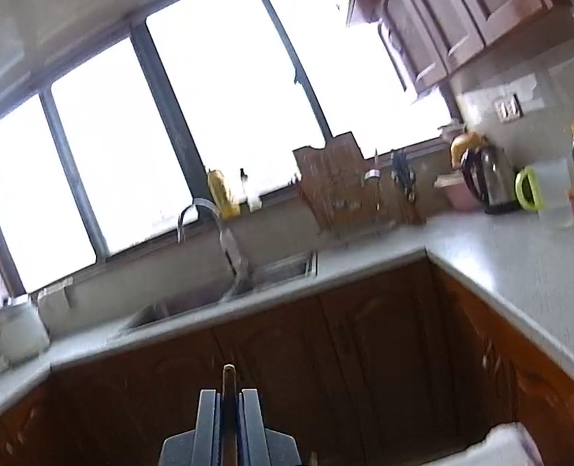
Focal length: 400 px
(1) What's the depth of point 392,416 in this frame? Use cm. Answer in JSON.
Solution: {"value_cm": 103.1}
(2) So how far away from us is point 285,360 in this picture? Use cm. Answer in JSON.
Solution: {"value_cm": 103.7}
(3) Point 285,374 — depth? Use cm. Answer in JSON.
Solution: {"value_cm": 104.1}
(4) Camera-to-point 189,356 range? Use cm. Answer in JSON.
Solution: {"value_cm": 105.6}
